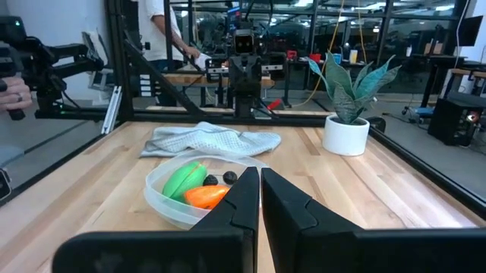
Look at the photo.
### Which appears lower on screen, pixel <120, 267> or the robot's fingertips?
pixel <120, 267>

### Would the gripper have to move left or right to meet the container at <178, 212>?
left

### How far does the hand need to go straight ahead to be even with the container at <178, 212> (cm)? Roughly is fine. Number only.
16

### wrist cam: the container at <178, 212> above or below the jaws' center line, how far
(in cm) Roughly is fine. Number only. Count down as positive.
14

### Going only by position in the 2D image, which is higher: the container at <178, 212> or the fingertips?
the fingertips

